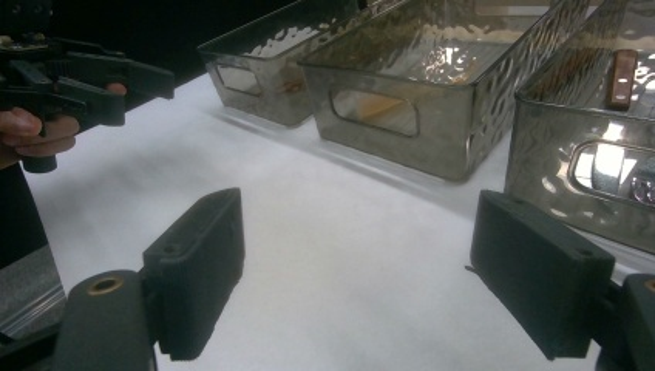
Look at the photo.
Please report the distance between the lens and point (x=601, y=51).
291 mm
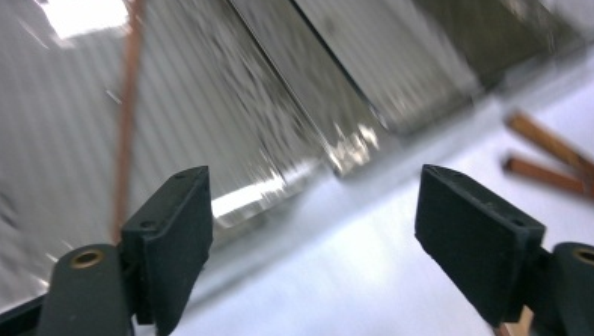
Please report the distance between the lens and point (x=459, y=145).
268 mm
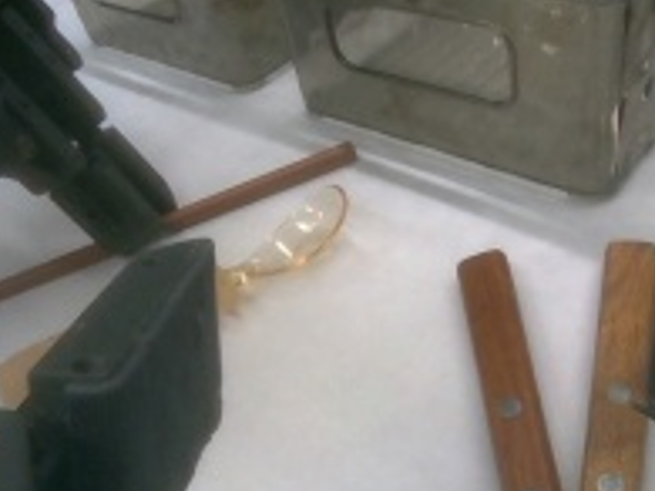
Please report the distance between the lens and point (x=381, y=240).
262 mm
